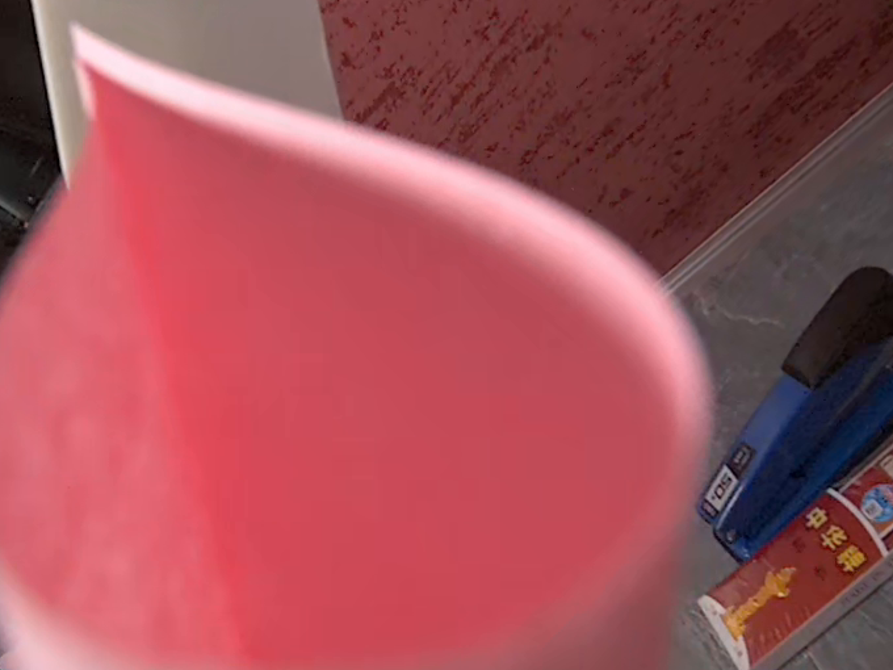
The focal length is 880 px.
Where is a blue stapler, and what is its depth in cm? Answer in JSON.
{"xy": [876, 355], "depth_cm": 43.7}
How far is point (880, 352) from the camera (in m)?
0.44
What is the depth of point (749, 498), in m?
0.45
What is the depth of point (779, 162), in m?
0.68
